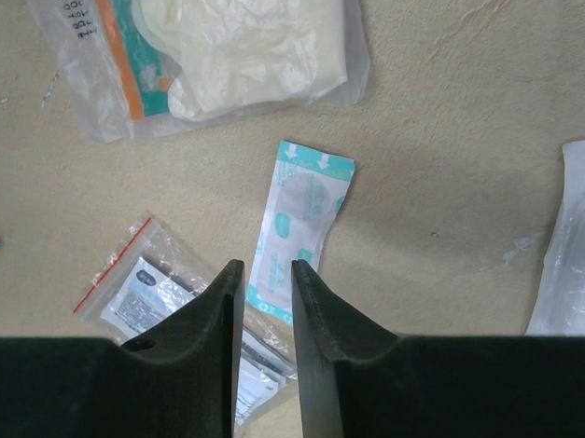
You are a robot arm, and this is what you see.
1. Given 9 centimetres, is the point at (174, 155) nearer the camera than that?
no
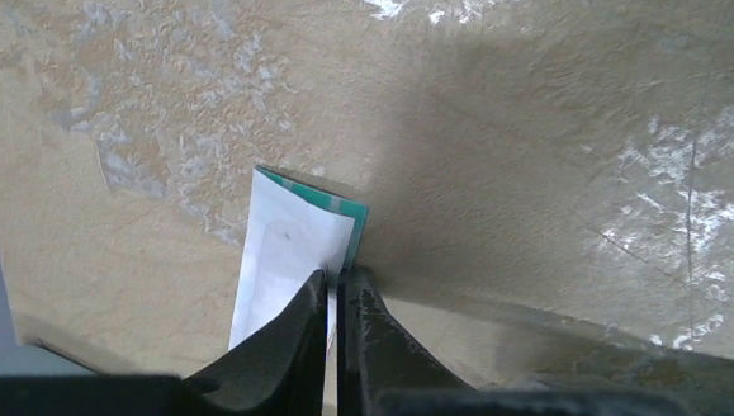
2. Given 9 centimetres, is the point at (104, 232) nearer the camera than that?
no
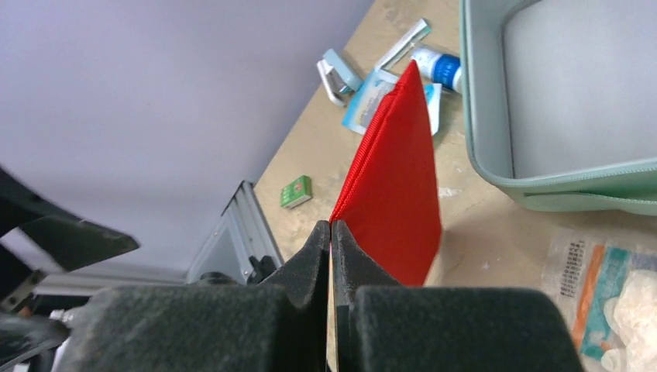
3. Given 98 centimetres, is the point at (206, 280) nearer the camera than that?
yes
